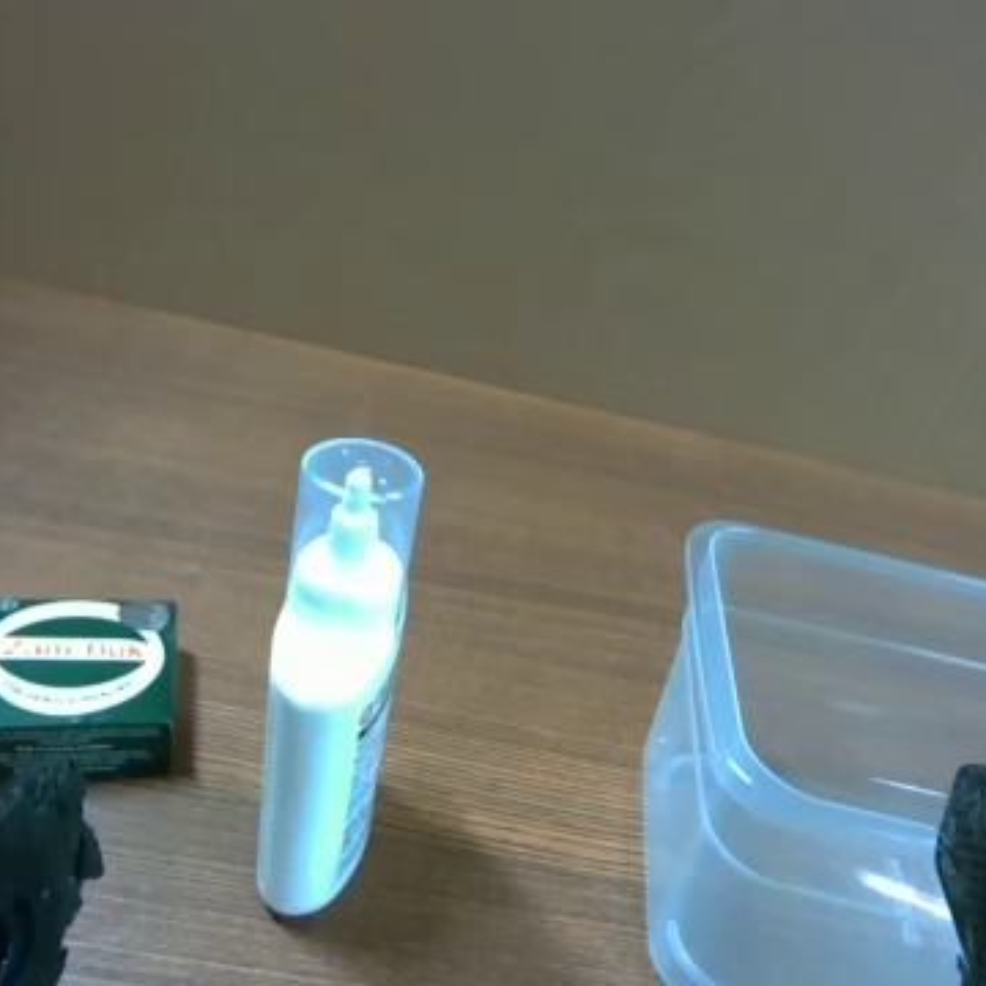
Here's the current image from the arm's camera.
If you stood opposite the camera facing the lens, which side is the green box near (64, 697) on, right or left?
right
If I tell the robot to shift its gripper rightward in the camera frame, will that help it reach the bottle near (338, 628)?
no
